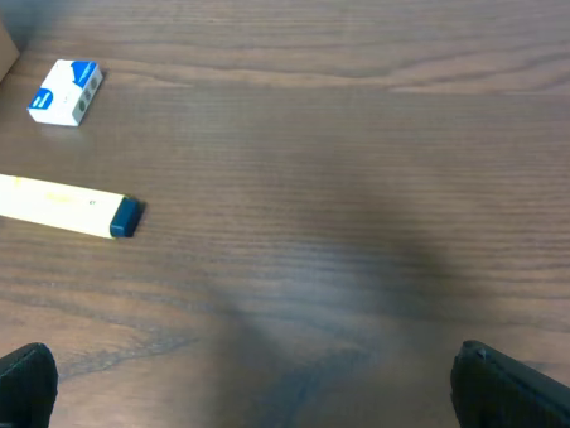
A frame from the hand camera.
[request] If you swept your eyes up from the bottom edge of the picture, which of the small white-blue eraser located at (x=67, y=94) or the yellow highlighter located at (x=39, y=201) would you come to first?
[reply] the yellow highlighter
[request] Hooking the yellow highlighter located at (x=39, y=201) and towing it rightward across the picture would take it which way, away from the centre or toward the centre?
[reply] toward the centre
